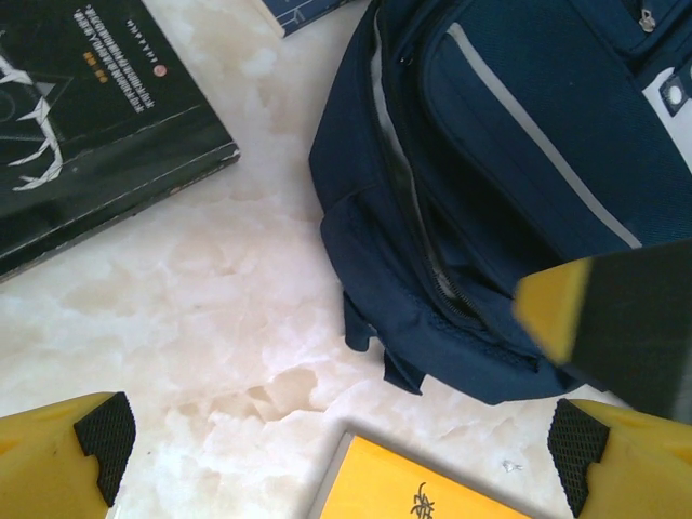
**How do the spot at pixel column 519, row 290 and the yellow book at pixel column 416, row 493 compare, which is closer to the camera?**
The spot at pixel column 519, row 290.

**Are the camera and the dark book at pixel column 87, row 130 separated by more than 10 cm? Return a boolean.**
True

**What's the straight distance from the dark book at pixel column 87, row 130 over to the spot at pixel column 157, row 427, in centimeters?**
15.6 cm.

**Who's farther from the camera here, the spot at pixel column 471, row 208 or the spot at pixel column 157, row 427?**
The spot at pixel column 471, row 208.

**what's the real distance the yellow book at pixel column 416, row 493 to the spot at pixel column 235, row 154
(in centimeters)**
22.0 cm.

**Would you say the spot at pixel column 414, row 130 sits under 16 cm away from the camera? Return a boolean.**
False

**Compute the depth of the spot at pixel column 366, row 440 in camera coordinates. (in centimeters)**
24.4 cm.

**Would the spot at pixel column 235, row 154 be more than 40 cm from the camera in this shot? Return a boolean.**
False

